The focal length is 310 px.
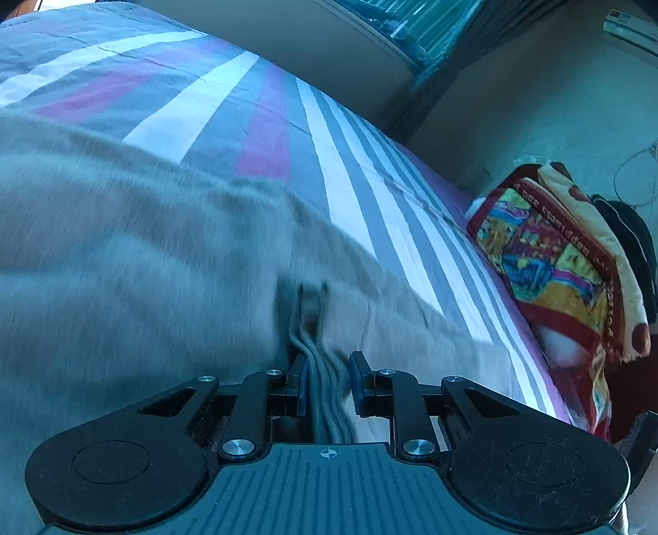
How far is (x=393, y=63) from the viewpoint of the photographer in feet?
4.564

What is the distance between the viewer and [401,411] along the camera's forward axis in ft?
0.246

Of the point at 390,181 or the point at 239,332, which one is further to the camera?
the point at 390,181

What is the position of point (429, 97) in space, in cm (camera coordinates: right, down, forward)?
(58.3, -112.8, 154.7)

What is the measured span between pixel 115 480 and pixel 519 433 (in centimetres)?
9.1

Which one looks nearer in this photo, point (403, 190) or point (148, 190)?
point (148, 190)

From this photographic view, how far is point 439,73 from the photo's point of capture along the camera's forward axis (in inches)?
56.35

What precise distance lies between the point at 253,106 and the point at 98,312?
1.372ft

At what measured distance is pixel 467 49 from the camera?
1296mm

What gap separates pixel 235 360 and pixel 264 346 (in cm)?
1.6

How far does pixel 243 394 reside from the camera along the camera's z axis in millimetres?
82

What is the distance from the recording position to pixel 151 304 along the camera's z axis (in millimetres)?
109

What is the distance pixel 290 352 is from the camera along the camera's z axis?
141 mm

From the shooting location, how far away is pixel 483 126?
1.589 m

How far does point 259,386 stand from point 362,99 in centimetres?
182.8

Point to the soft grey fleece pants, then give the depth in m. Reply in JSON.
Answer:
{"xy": [135, 263], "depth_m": 0.114}

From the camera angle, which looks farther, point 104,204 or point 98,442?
point 104,204

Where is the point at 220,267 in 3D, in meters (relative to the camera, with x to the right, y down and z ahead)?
(-0.057, -0.007, 0.145)
